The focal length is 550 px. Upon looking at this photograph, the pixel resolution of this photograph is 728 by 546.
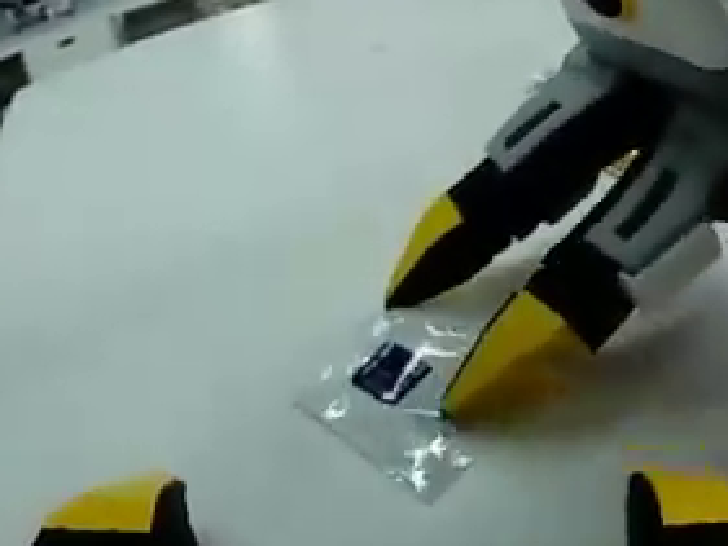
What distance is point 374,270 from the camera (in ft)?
0.765

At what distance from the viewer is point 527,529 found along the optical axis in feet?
0.428

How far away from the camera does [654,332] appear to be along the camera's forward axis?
0.581ft

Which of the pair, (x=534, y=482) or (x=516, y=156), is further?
(x=516, y=156)

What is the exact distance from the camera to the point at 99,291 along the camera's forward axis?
250 mm

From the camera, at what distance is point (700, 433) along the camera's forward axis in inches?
5.51

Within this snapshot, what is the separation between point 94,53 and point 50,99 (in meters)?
1.591

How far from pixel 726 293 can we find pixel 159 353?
0.747 ft

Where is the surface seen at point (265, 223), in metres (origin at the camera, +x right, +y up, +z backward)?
(-0.051, 0.025, -0.278)

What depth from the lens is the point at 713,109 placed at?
0.134 meters

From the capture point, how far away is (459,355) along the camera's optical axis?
0.186 metres

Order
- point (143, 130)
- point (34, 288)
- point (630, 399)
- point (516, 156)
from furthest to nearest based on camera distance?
point (143, 130)
point (34, 288)
point (516, 156)
point (630, 399)

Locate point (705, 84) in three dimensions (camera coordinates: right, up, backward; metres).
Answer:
(0.098, 0.053, -0.129)

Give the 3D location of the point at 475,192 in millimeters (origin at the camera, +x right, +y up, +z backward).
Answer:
(40, 29, -193)

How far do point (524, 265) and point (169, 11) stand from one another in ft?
8.757

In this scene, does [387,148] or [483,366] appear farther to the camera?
[387,148]

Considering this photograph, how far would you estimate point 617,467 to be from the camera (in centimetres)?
13.9

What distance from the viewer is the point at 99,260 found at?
274 millimetres

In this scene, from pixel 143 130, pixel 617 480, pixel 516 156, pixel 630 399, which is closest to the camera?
pixel 617 480

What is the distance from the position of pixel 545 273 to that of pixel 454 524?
0.077m

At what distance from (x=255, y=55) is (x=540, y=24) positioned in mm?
332

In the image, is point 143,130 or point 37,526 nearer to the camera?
point 37,526

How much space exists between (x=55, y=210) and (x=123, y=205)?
63 millimetres
